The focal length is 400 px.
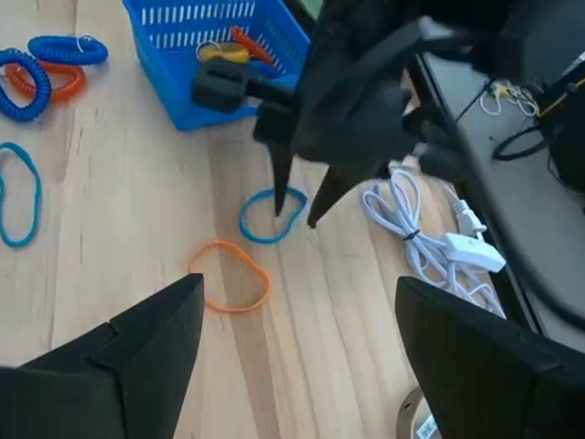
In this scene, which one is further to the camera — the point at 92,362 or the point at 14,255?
the point at 14,255

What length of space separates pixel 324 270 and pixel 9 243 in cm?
23.0

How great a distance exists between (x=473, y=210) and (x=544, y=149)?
2206 mm

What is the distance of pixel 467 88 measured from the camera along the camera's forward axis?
224.4cm

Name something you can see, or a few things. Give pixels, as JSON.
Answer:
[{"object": "white cable", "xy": [416, 234]}]

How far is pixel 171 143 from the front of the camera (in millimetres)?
330

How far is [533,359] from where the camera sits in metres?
0.064

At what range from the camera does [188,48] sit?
378 millimetres

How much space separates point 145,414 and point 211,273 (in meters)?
0.229

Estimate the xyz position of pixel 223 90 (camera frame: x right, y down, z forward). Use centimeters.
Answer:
(-4.2, -7.7, 23.6)

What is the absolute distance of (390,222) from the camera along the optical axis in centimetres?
36.8

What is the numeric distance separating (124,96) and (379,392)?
12.53 inches

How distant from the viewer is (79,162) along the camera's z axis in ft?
0.953

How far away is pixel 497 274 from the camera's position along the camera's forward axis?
39.6 cm

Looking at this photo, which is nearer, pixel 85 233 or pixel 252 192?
pixel 85 233

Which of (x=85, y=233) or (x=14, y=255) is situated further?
(x=85, y=233)

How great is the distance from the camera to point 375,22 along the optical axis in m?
0.211

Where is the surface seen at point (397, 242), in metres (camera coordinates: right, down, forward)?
(0.099, 0.021, 0.381)
